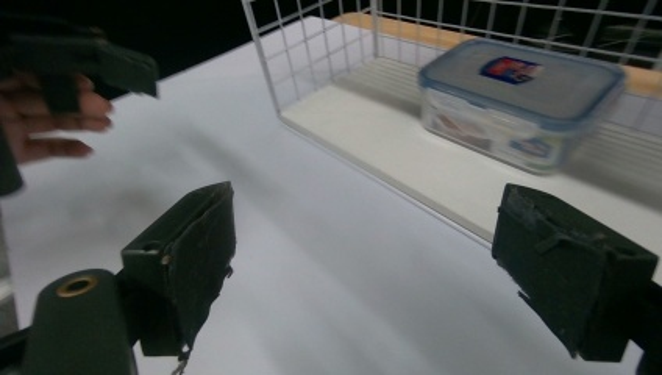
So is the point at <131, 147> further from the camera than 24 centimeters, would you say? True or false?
true
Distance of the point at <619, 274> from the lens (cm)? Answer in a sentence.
From where the picture was taken, the point at <619, 274> is about 6.0 centimeters away.
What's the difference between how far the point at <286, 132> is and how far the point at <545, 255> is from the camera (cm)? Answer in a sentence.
With the point at <545, 255> set to zero depth, the point at <286, 132> sits at 27.7 centimeters.
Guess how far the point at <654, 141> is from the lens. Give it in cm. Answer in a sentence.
In camera coordinates, the point at <654, 141> has a depth of 24.8 centimeters.
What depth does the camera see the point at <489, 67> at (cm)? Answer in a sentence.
The depth of the point at <489, 67> is 25.9 centimeters.
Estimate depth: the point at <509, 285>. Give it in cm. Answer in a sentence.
The z-distance from the camera to the point at <509, 285> is 20.1 centimeters.
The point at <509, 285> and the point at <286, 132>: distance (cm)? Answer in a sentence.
A straight line from the point at <509, 285> to the point at <286, 132> would be 24.3 centimeters long.
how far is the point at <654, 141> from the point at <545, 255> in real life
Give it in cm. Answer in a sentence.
From the point at <545, 255> to the point at <654, 141> it is 26.2 centimeters.
